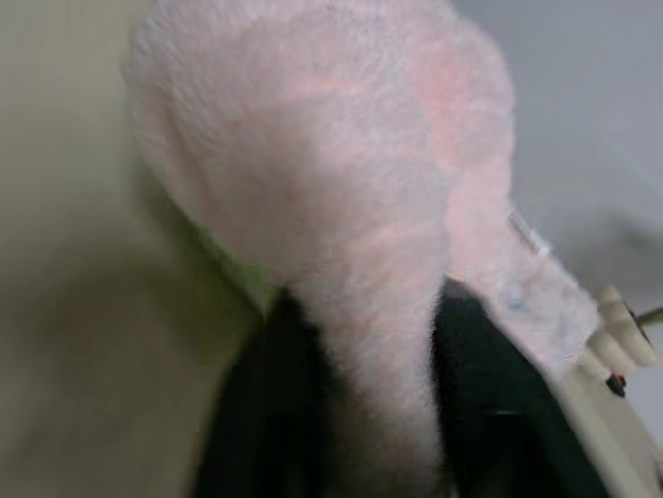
Relative to the camera, the point at x=488, y=321 sits at a depth of 2.5 inches.
The nearer to the camera, of the point at x=438, y=51 and the point at x=322, y=102, is the point at x=322, y=102.
The point at x=353, y=16 appears at a camera distance of 2.9 inches.
Between the point at x=383, y=61 and the point at x=438, y=51, the distance is 1.5 inches.
Relative to the camera, the point at x=399, y=328 sits at a depth of 2.4 inches.
The distance from the camera to the point at x=247, y=117 is 2.6 inches.
